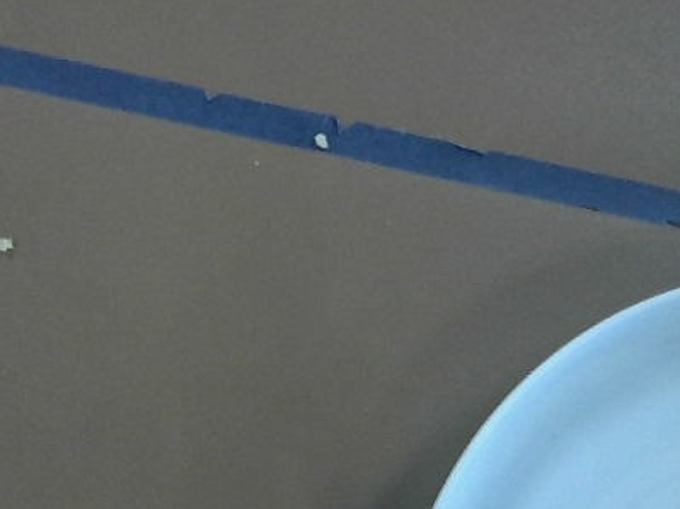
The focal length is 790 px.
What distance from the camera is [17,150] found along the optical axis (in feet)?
0.61

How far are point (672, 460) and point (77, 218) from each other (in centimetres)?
14.8

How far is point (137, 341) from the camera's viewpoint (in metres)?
0.18

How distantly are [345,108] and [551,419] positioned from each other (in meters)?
0.09

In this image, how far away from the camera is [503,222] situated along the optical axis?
195mm

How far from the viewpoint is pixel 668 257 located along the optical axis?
0.20 metres

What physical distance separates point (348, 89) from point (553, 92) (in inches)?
2.02

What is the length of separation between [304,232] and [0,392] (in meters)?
0.08

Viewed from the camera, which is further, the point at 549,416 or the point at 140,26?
the point at 140,26

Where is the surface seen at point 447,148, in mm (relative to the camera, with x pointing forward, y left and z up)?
(197, -26, 26)

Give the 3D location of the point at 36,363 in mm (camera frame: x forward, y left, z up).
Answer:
(175, 68, -25)

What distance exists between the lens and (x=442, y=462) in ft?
0.59

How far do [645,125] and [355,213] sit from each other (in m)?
0.08

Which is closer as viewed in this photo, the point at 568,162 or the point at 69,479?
the point at 69,479

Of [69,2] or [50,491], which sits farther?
[69,2]

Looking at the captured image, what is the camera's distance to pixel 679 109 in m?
0.21

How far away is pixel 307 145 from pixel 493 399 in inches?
2.95

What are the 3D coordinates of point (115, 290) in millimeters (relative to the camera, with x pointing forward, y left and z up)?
(181, 52, -8)

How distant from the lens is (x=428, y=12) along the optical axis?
20.4 centimetres

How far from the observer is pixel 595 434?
178 millimetres

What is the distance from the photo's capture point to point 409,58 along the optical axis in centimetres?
20.1
